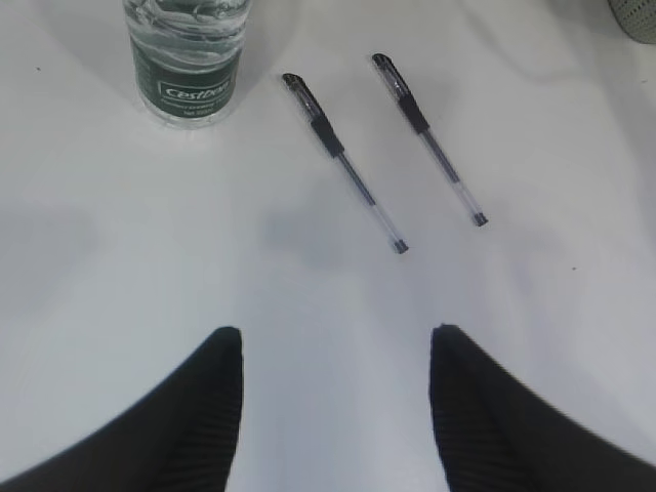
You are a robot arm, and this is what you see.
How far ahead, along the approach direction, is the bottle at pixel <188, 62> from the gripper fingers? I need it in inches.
Approximately 6.5 inches.

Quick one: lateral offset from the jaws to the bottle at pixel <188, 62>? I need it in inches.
2.9 inches to the left, roughly.

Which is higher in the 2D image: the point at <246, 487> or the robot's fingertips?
The robot's fingertips are higher in the 2D image.

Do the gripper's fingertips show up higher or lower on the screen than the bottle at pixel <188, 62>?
In the image, the gripper's fingertips appear lower than the bottle at pixel <188, 62>.

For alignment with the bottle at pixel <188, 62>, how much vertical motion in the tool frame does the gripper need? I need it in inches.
Around 2.4 inches up, I think.

